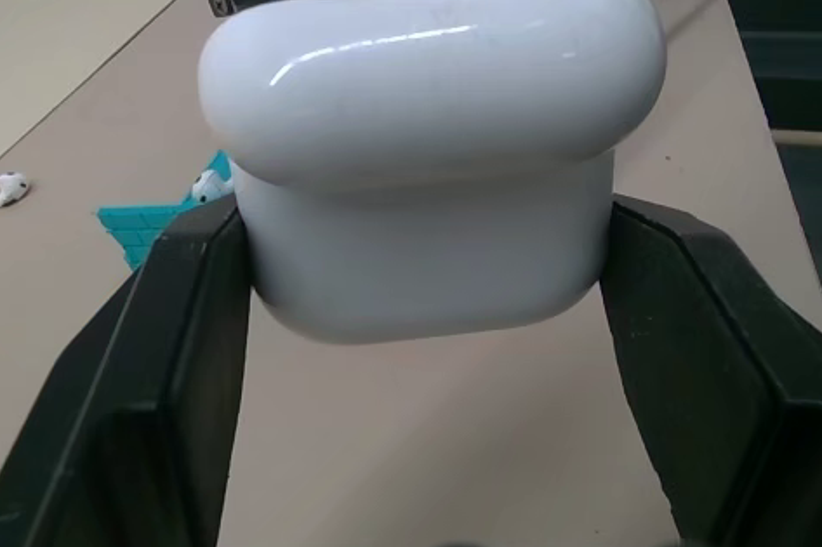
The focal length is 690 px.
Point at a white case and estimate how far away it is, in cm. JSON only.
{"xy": [435, 150], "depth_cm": 7.2}
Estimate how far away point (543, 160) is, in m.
0.075
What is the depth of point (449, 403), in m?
0.167
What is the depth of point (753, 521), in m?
0.066
